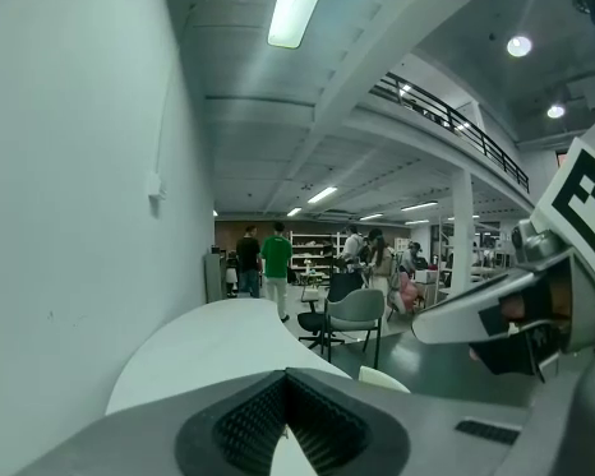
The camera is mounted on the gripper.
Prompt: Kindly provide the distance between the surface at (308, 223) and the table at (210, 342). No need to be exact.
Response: roughly 4.6 metres

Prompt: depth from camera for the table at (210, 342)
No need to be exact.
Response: roughly 0.6 metres

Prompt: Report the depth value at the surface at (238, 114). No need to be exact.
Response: roughly 1.8 metres

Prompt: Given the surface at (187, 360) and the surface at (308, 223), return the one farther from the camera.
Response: the surface at (308, 223)

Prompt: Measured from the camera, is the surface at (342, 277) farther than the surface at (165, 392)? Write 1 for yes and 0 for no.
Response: 1

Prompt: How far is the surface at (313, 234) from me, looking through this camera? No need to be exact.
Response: roughly 5.1 metres

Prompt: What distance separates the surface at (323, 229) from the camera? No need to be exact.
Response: roughly 5.2 metres

